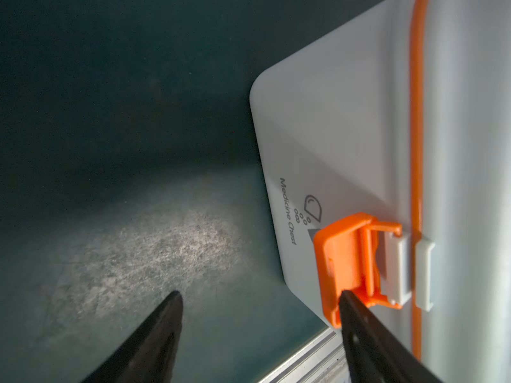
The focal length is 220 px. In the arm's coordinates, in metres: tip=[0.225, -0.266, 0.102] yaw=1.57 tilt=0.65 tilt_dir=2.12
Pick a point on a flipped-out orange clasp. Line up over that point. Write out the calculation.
Flipped-out orange clasp: pixel (344, 261)
Where the gripper would land: (198, 238)
Gap right in the image ≈ 0.040 m
Gap up in the image ≈ 0.015 m (measured parallel to the ground, though from here the point appears below the landing spot)
Image right, in the arm's axes = (cos(yaw), sin(yaw)) = (cos(1.57), sin(1.57)) = (0.001, 1.000)
Image up, in the arm's axes = (-sin(yaw), cos(yaw)) = (-1.000, 0.001)
Move = gap right × image right + gap up × image up = 0.040 × (0.001, 1.000) + 0.015 × (-1.000, 0.001) = (-0.015, 0.040) m
Goal = tip + move = (0.225, -0.266) + (-0.015, 0.040) = (0.210, -0.226) m
Distance to move = √((-0.015)² + 0.040²) = 0.043 m
Already lined up (within 0.02 m)? 0.043 ≥ 0.02, so no
